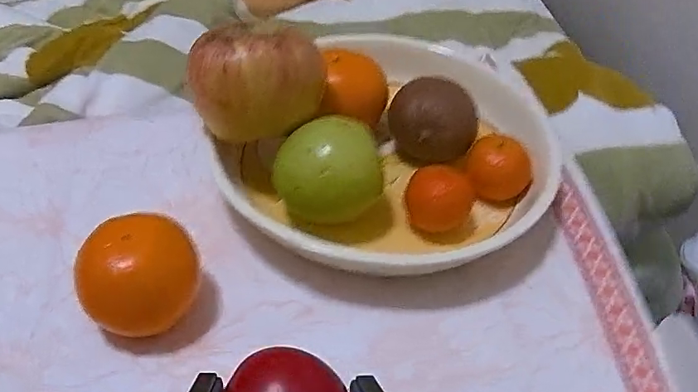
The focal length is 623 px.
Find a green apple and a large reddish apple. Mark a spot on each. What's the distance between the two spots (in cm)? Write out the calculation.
Green apple: at (326, 169), depth ~ 29.7 cm
Large reddish apple: at (258, 82), depth ~ 29.0 cm
Offset in the image plane ~ 5.3 cm
Depth offset = 29.7 - 29.0 = 0.7 cm
Total distance = sqrt(offset in the image plane**2 + depth offset**2) = sqrt(5.3**2 + 0.7**2) = 5.3 cm
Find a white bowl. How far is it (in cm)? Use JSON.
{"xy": [538, 197], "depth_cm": 30.3}
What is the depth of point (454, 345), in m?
0.281
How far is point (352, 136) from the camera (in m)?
0.300
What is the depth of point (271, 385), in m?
0.129
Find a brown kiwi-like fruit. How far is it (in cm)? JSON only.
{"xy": [433, 120], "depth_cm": 33.3}
